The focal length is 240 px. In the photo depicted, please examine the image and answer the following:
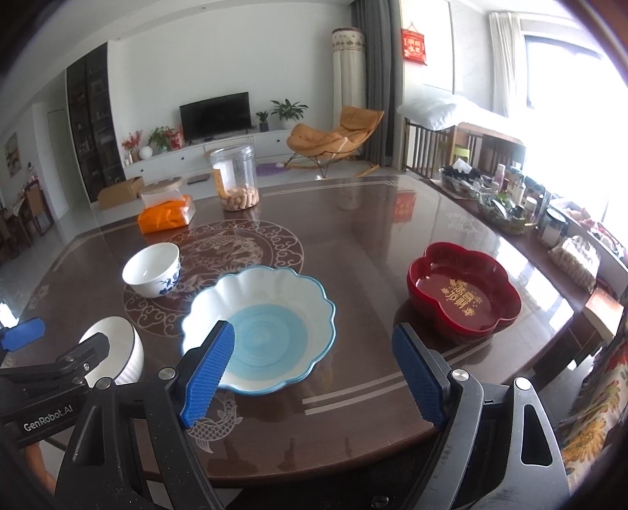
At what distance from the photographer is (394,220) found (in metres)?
0.529

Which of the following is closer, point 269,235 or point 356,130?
point 269,235

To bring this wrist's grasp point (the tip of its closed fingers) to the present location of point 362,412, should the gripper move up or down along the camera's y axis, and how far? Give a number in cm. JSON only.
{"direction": "down", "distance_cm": 12.2}

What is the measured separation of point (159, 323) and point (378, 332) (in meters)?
0.318

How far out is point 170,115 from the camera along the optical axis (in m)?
2.236

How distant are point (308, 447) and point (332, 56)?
3431 mm

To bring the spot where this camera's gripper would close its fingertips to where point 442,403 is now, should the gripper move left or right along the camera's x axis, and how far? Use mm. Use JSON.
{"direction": "right", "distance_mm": 45}

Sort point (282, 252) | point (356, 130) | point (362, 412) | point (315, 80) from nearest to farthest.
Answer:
point (362, 412) → point (282, 252) → point (356, 130) → point (315, 80)

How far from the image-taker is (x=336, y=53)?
2038 millimetres

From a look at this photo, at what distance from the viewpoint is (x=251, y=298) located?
0.326 m

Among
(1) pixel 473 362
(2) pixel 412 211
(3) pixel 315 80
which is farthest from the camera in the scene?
(3) pixel 315 80

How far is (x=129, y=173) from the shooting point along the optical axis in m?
2.325

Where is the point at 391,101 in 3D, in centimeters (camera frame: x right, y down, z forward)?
(86.6, -168.6, 207.5)

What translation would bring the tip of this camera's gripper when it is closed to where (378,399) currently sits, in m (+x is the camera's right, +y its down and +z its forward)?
(0.072, 0.114, 0.092)

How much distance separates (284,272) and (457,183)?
0.846 meters

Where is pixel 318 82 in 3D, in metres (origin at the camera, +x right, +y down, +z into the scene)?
(0.103, -2.195, 2.426)

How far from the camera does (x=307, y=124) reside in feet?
8.868

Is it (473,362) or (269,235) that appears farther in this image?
(269,235)

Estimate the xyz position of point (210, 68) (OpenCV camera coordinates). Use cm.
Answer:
(-120.2, -228.4, 203.7)

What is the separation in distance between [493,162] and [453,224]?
3.010 metres

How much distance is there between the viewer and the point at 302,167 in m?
2.267

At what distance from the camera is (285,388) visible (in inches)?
9.41

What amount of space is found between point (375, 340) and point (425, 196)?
0.529 meters

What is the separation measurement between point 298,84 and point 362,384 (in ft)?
10.322

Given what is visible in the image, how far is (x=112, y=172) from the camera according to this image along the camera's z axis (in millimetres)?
2266

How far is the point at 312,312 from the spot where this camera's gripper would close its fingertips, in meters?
0.166

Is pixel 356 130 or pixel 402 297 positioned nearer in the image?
pixel 402 297
